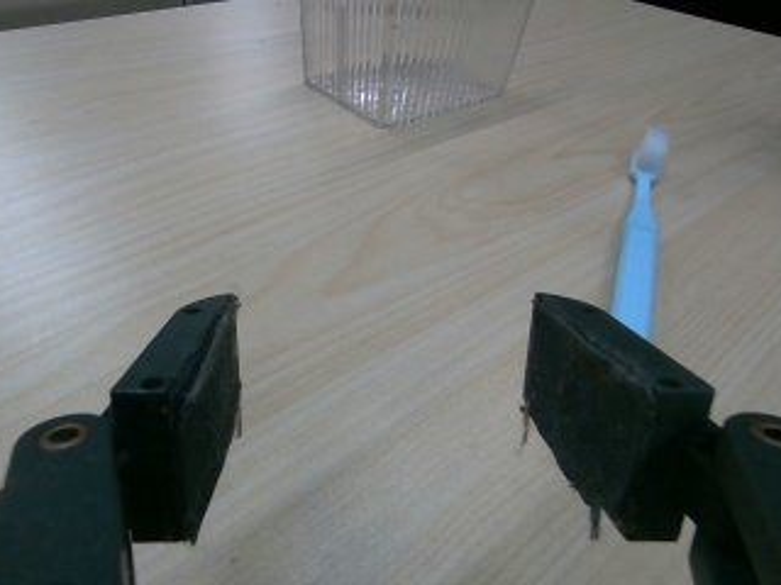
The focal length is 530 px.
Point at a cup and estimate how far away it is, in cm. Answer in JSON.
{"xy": [413, 57], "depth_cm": 25.7}
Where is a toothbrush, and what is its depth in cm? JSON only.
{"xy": [638, 242], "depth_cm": 20.3}
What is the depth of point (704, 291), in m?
0.194
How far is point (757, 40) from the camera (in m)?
0.446
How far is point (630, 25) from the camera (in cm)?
45.6
